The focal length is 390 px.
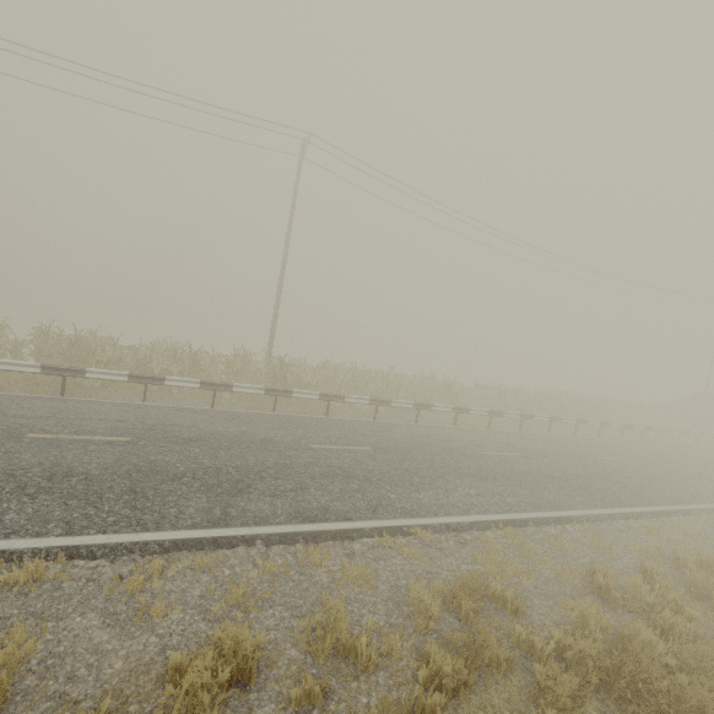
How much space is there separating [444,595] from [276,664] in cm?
262

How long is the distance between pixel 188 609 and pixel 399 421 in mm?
12408

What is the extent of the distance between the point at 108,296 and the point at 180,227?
688 inches

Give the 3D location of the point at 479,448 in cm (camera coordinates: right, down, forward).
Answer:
(416, 314, 1321)

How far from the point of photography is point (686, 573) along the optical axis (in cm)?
698

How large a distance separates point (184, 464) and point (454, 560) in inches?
211

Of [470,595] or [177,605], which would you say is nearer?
[177,605]

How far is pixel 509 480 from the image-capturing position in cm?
1052

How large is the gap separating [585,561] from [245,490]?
6.55m

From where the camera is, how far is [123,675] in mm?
3659

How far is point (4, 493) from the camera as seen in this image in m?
5.82

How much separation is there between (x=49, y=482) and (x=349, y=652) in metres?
5.34

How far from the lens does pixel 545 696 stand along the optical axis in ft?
12.8

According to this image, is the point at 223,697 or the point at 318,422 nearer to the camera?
the point at 223,697

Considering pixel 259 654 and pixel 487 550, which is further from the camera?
pixel 487 550

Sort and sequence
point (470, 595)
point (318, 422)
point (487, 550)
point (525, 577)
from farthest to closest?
point (318, 422)
point (487, 550)
point (525, 577)
point (470, 595)

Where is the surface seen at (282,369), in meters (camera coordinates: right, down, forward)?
(-2.99, 0.57, 16.02)

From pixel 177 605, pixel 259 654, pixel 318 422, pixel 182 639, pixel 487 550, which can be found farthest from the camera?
pixel 318 422

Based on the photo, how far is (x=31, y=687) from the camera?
11.2ft

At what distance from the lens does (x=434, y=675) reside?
4.06m

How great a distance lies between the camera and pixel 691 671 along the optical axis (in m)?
4.76

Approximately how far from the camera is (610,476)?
41.8ft
